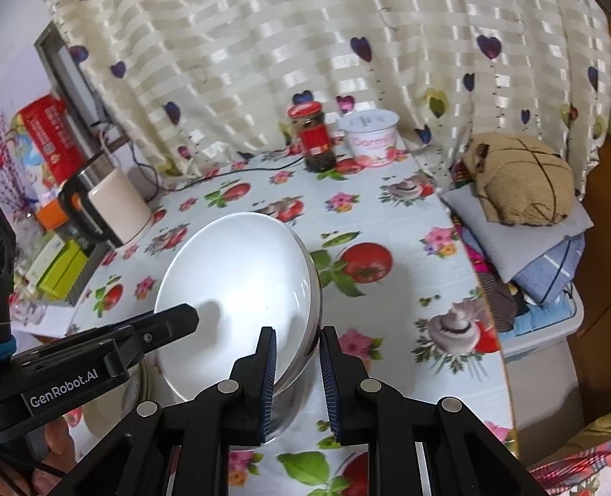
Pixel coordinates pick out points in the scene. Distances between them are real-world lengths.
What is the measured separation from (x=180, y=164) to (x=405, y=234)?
617 millimetres

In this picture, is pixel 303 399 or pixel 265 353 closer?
pixel 265 353

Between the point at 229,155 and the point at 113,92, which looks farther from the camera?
the point at 229,155

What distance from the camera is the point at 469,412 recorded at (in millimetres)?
57

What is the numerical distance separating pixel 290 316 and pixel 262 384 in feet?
0.255

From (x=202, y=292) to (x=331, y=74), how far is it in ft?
1.772

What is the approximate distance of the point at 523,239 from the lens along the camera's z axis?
441 millimetres

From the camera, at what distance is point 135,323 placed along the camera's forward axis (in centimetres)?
12.1

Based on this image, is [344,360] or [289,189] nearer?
[344,360]

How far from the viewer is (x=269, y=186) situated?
54.2 cm

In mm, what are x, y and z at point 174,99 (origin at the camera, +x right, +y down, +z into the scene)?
(-289, -342, 484)

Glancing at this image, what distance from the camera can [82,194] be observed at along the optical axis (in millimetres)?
448

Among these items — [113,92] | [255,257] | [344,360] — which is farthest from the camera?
[113,92]

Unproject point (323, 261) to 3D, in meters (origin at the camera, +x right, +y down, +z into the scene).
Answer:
(0.025, 0.017, 0.355)

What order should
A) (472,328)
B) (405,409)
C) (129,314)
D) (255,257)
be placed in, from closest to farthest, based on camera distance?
(405,409) < (255,257) < (472,328) < (129,314)

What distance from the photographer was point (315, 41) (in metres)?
0.431

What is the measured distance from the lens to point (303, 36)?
0.415m

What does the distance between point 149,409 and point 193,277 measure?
0.393 ft

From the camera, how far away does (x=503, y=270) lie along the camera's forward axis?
0.454 m

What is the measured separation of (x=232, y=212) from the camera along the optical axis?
1.673ft

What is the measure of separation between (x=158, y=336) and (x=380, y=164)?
1.534ft

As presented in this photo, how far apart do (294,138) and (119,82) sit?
47.4cm

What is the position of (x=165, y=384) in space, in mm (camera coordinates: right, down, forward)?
(-183, 176, 280)
